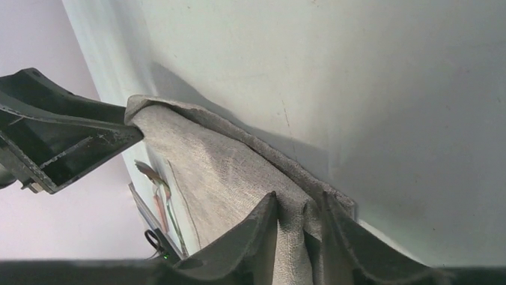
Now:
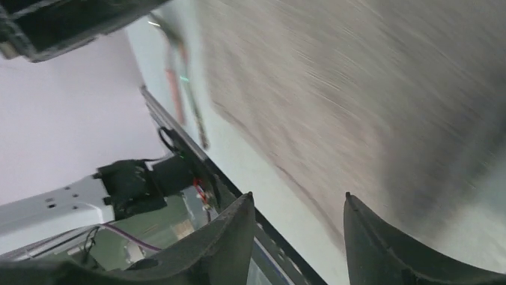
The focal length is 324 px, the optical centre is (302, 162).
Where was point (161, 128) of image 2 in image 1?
[147, 230]
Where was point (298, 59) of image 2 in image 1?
hidden
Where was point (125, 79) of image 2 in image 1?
[115, 179]
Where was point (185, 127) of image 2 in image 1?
[168, 233]
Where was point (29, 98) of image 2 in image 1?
[27, 204]
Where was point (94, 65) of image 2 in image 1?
hidden
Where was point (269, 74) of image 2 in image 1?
hidden
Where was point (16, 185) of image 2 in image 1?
hidden
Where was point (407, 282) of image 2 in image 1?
on the gripper
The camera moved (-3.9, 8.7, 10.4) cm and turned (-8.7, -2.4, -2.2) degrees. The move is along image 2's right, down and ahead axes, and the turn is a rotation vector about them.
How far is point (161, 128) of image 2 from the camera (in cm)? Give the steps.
Same point in image 1: (147, 230)
Lens distortion: small
Corrected for the turn = (147, 230) rotated by (8.7, 2.4, 2.2) degrees = (165, 174)
Disparity in y = 174 − 128 = 46 px
Pixels from centre = 174 − 162 = 12 px
Depth = (focal length × move down − pixels from centre × move ahead) / disparity = (324 × 8.7 − 12 × 10.4) / 46 = (2818.8 − 124.8) / 46 = 2694 / 46 = 58.6 cm
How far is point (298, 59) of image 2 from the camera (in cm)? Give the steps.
Same point in image 1: hidden, so can't triangulate
Depth ≈ 18.8 cm
